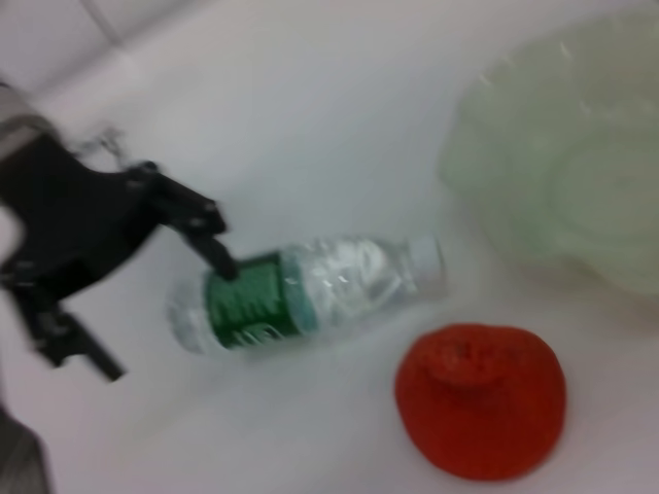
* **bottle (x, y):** x=299, y=293
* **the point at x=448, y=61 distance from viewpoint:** 21.8 in
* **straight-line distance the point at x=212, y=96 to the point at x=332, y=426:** 15.4 in
